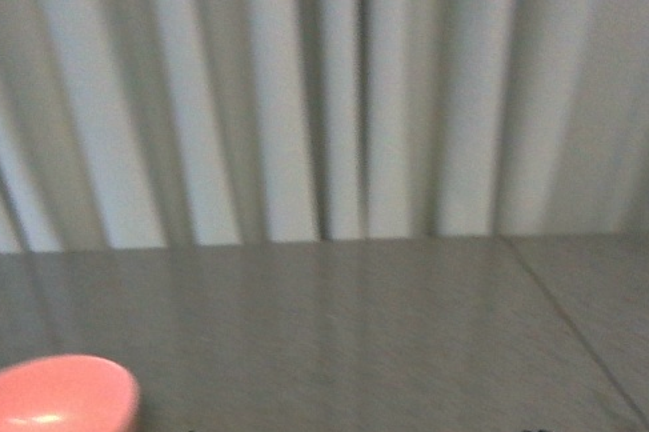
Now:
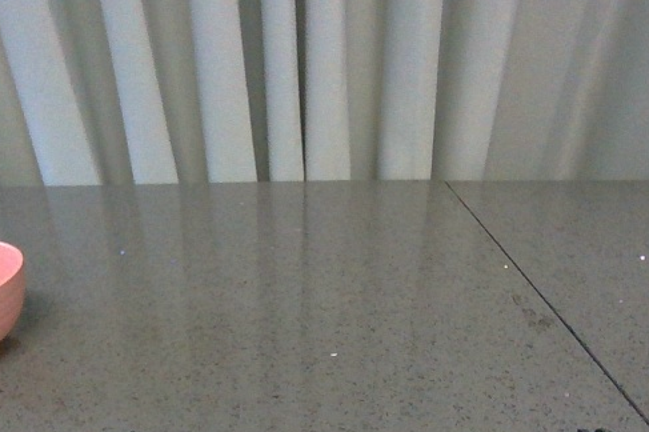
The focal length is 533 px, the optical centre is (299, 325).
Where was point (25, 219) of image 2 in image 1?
[100, 293]
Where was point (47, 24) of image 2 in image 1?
[115, 99]
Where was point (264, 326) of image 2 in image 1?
out of view
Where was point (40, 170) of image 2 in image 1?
[108, 232]
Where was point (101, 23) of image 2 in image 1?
[166, 93]
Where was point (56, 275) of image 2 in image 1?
[144, 368]
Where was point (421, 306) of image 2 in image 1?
[506, 409]
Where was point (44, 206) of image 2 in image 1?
[115, 275]
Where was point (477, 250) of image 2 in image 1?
[551, 331]
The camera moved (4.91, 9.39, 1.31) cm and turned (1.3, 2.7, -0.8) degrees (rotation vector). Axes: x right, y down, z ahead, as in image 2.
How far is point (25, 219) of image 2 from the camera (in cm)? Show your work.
In image 1: (100, 293)
Lens distortion: small
Without the rotation = (100, 293) rotated by (-1.3, -2.7, 0.8) degrees = (71, 302)
Shift in y = 302 - 219 = 83 px
Pixels from centre = 302 - 325 = -23 px
Depth = (focal length · move down - pixels from centre · move ahead) / shift = (533 · 9.39 - (-23) · 1.31) / 83 = (5004.87 - (-30.13)) / 83 = 5035 / 83 = 60.7 cm
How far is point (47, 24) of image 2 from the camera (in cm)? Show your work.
In image 1: (115, 99)
Lens distortion: small
Without the rotation = (115, 99) rotated by (-1.3, -2.7, 0.8) degrees = (91, 107)
Shift in y = 107 - 24 = 83 px
Pixels from centre = 107 - 325 = -218 px
Depth = (focal length · move down - pixels from centre · move ahead) / shift = (533 · 9.39 - (-218) · 1.31) / 83 = (5004.87 - (-285.58)) / 83 = 5290.45 / 83 = 63.7 cm
